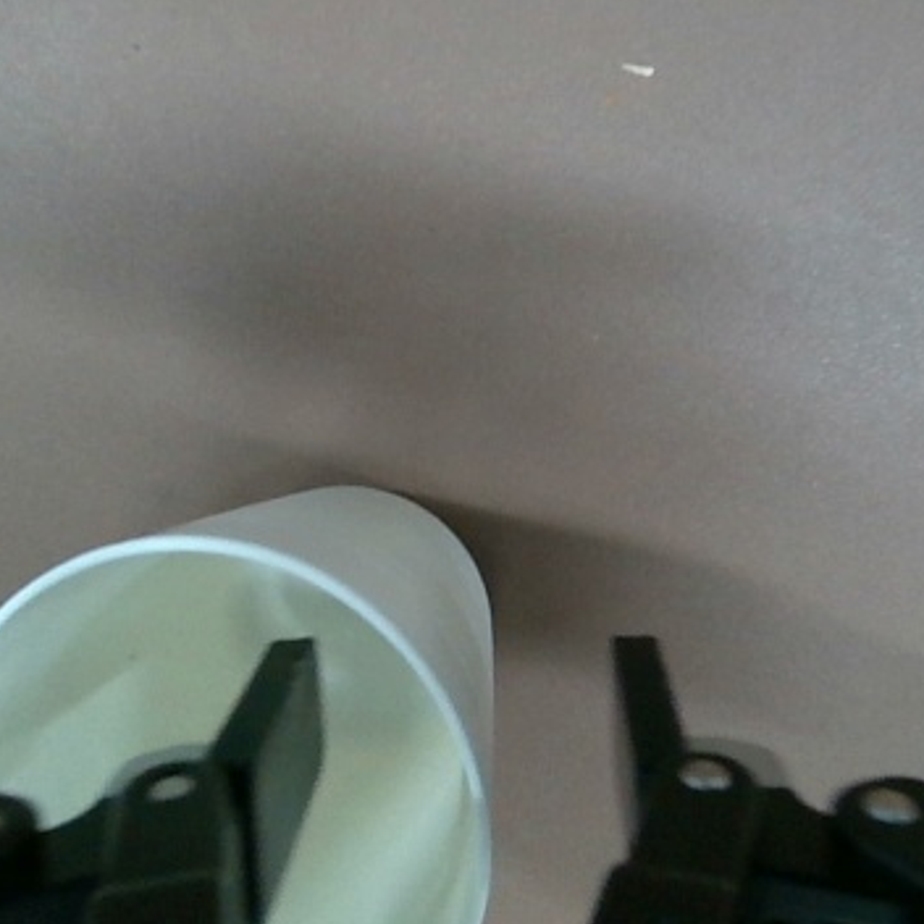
In this image, the depth of the cup at (371, 591) is roughly 13.6 centimeters.
To be in line with the cup at (371, 591), the fingertips should slide 1.0 centimeters to the left.
To face the cup at (371, 591) head-on, the arm should shift in its camera frame up.
